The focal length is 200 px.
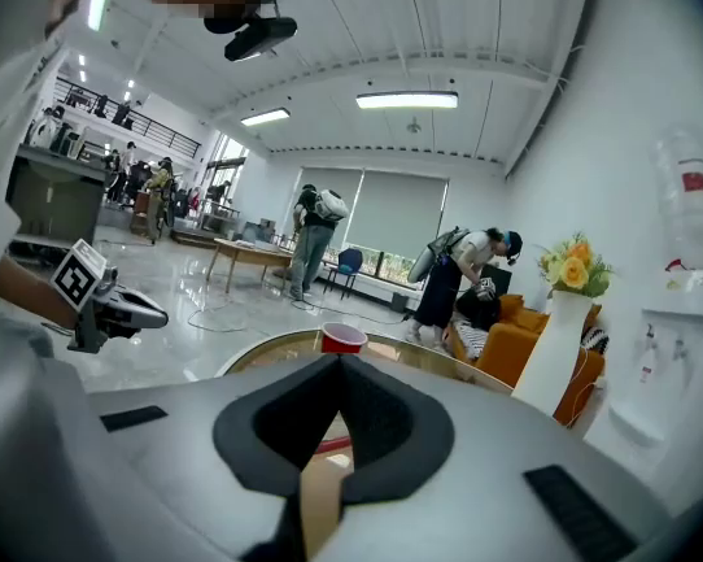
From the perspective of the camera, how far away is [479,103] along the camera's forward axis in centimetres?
160.8

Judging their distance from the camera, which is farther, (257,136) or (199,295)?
(257,136)

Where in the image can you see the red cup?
(344,339)

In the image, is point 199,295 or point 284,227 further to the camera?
point 284,227

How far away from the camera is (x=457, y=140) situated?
248.9 cm

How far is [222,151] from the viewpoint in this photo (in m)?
4.62

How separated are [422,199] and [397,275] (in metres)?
1.51

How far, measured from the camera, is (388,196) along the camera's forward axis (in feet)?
11.93

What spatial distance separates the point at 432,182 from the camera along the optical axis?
3296mm

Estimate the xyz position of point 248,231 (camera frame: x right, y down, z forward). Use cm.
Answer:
(-235.4, -109.6, 406.3)

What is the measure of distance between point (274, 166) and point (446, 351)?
17.993 feet

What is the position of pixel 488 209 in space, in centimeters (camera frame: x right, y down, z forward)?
(232.9, -114.7, 284.2)

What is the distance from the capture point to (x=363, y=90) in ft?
6.37

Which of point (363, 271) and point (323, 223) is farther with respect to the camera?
point (363, 271)

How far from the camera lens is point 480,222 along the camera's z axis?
2.91m

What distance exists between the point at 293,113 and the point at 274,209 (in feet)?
7.78

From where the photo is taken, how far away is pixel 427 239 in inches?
132.71

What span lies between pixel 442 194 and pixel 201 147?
25.521ft
